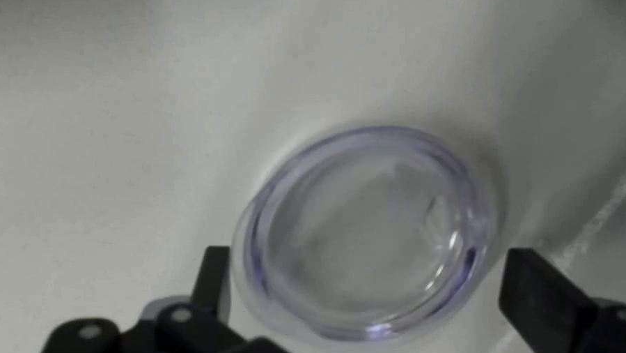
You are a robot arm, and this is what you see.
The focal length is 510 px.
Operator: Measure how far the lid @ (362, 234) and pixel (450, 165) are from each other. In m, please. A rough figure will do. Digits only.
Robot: 0.04
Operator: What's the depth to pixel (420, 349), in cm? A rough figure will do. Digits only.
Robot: 20
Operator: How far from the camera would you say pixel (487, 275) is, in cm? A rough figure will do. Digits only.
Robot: 19
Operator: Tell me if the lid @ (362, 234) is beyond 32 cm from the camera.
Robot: nope
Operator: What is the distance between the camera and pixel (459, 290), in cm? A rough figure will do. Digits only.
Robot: 19
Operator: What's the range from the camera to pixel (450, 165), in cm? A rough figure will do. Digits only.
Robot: 17
